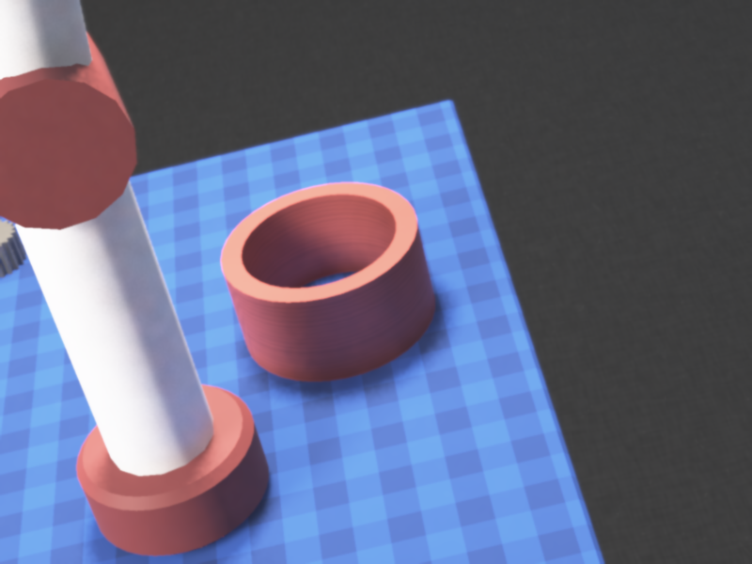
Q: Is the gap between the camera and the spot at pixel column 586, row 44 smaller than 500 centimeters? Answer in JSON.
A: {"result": true}
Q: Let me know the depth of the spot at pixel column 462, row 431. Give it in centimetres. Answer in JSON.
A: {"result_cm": 70.6}
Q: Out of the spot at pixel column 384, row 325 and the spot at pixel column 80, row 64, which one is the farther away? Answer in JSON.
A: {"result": "spot at pixel column 384, row 325"}
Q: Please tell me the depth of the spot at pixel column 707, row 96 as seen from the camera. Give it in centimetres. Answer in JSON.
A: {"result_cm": 234.1}
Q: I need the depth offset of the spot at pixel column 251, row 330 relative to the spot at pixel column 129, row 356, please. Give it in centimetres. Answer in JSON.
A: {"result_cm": 12.3}
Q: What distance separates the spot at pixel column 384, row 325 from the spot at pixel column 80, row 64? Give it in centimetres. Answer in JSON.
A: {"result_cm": 22.5}
